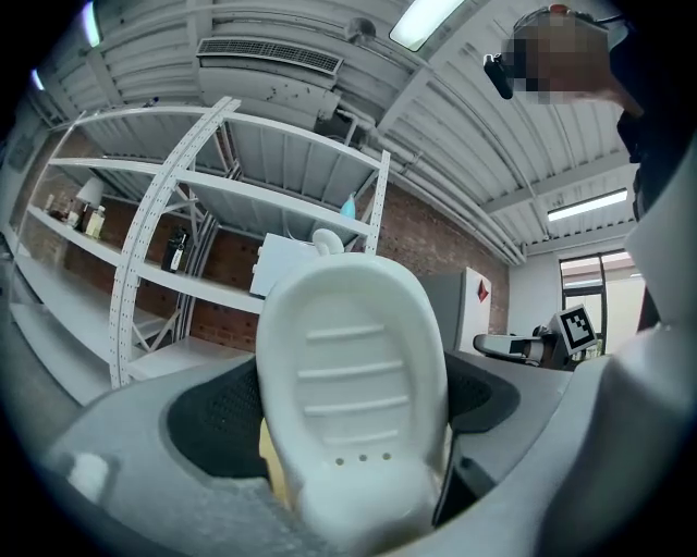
| pixel x=300, y=259/pixel x=389, y=138 farther from lens | pixel x=389, y=138 |
| real distance pixel x=400, y=390 to pixel x=427, y=139 (m) | 2.08 |
| measured depth of pixel x=427, y=139 (m) | 1.34 |
| camera-to-pixel x=304, y=144 distance (m) | 0.71 |
| range to pixel x=493, y=293 (m) | 2.36 |
